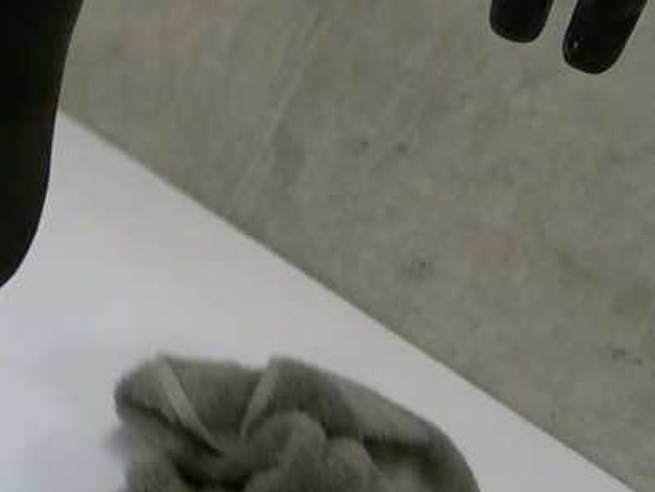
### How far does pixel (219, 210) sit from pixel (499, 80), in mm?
Just about 329 mm.

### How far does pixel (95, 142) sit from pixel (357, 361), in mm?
Just about 394 mm.

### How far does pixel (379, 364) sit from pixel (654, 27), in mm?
Just about 385 mm.

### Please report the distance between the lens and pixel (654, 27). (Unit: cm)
About 56 cm.

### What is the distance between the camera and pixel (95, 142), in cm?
Roughly 74 cm from the viewpoint.

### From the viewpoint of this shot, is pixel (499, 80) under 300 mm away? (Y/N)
N

